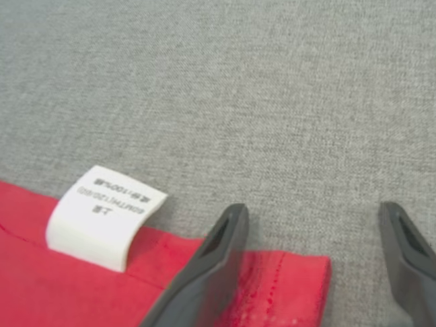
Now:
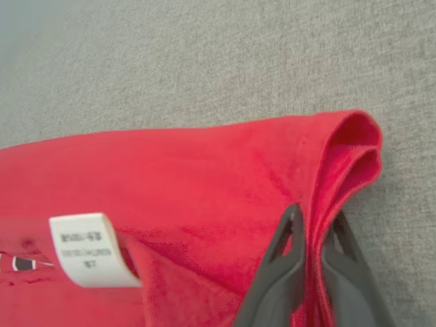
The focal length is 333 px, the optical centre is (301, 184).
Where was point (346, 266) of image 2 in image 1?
on the gripper
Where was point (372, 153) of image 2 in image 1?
moved
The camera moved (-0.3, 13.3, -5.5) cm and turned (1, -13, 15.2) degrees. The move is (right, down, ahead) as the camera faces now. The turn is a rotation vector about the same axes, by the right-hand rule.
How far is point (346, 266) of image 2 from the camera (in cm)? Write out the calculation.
Same point in image 1: it moves with the camera, so can't triangulate
Depth by eye ≈ 7.6 cm
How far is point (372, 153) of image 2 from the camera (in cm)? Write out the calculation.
Same point in image 1: it moved, so can't triangulate
Depth by eye ≈ 10.0 cm
